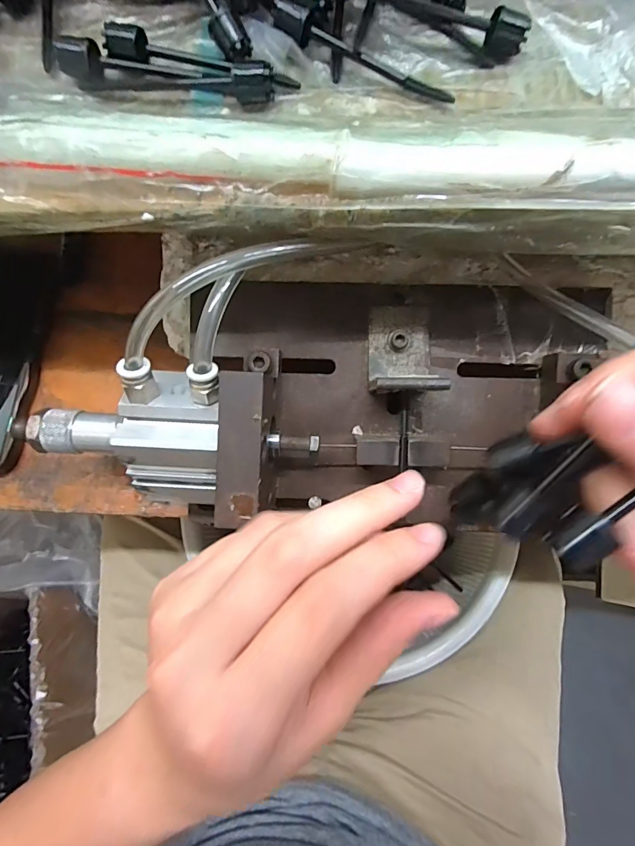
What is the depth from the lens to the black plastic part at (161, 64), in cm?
18.4
